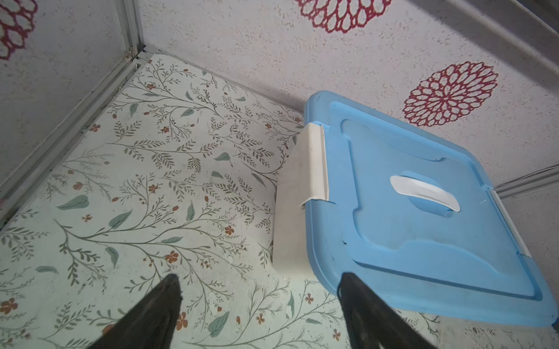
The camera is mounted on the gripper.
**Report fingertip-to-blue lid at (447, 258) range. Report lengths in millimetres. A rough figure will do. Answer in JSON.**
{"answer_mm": 235}

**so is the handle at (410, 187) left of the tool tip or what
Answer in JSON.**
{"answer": false}

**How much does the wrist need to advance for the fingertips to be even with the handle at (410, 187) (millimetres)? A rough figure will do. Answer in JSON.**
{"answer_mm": 144}

